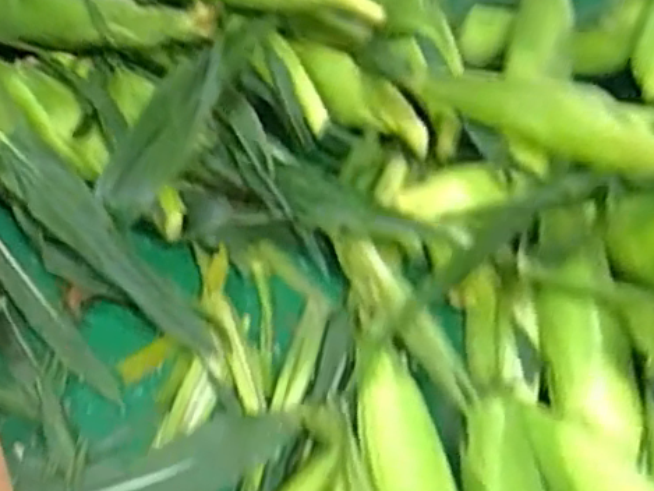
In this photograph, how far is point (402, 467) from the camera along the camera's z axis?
55.0 cm

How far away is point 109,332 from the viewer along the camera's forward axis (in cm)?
57.3

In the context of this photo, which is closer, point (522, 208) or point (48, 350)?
point (48, 350)

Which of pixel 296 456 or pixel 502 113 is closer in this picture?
pixel 296 456

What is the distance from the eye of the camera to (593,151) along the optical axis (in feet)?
2.190

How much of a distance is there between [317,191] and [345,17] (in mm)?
163

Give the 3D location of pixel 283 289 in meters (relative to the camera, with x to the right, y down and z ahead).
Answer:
(-0.035, 0.035, 0.638)

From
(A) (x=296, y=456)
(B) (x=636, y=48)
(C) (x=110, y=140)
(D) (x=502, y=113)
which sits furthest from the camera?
(B) (x=636, y=48)

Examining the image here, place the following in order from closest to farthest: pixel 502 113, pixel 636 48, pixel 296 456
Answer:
pixel 296 456 → pixel 502 113 → pixel 636 48

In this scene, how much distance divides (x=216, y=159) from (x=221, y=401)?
0.198 metres

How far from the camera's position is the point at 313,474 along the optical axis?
51.3 centimetres

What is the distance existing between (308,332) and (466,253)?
14.3cm

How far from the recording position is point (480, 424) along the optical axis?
55.1cm

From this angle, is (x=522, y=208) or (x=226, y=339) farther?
(x=522, y=208)

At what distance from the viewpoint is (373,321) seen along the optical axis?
60.1 centimetres

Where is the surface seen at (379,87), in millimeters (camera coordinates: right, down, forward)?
(40, -131, 717)

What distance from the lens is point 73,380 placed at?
0.541m

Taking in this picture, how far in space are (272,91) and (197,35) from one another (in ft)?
0.249

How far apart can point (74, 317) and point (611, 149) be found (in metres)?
0.417

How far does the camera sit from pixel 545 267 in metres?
0.646

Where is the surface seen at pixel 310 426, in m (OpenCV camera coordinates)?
(-0.012, 0.118, 0.534)

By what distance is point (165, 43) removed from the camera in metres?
0.669

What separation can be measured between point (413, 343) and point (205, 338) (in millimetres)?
145
